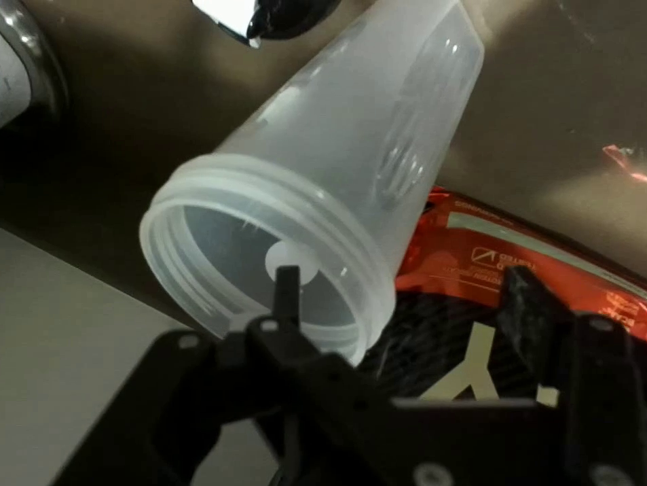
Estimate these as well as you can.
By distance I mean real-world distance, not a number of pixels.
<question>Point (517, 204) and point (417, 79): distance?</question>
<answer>15.9 cm.</answer>
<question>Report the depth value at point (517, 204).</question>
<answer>33.2 cm.</answer>
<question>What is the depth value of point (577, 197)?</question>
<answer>30.9 cm.</answer>
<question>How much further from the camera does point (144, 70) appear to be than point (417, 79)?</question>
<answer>19.1 cm.</answer>
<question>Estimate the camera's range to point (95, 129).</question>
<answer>48.8 cm.</answer>
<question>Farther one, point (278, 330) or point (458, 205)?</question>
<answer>Point (458, 205).</answer>
